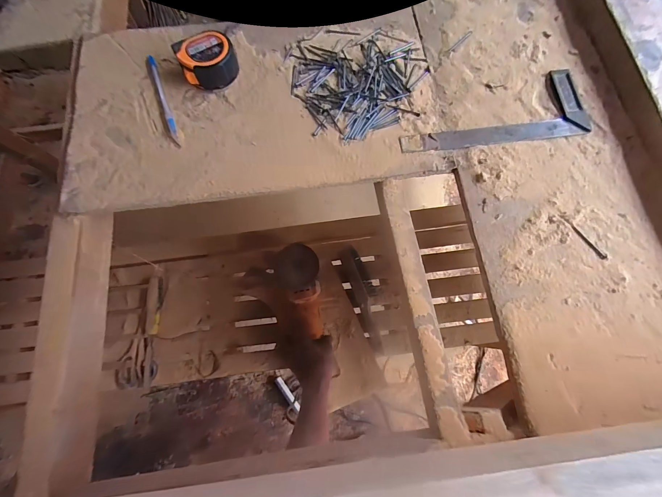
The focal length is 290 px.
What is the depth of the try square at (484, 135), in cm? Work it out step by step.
Edges: (398, 139), (589, 116)
Real size ≈ 26.5 cm
Apparent size = sqrt((589 - 398)^2 + (139 - 116)^2) = 192 px
Depth = focal length * real size / apparent size = 290 * 26.5 / 192 = 40.0 cm
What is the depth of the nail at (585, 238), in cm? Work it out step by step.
Edges: (559, 215), (607, 259)
Real size ≈ 7.9 cm
Apparent size = sqrt((607 - 559)^2 + (259 - 215)^2) = 65 px
Depth = focal length * real size / apparent size = 290 * 7.9 / 65 = 35.2 cm
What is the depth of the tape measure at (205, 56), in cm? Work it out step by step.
Edges: (197, 33), (219, 89)
Real size ≈ 8.5 cm
Apparent size = sqrt((219 - 197)^2 + (89 - 33)^2) = 60 px
Depth = focal length * real size / apparent size = 290 * 8.5 / 60 = 41.1 cm
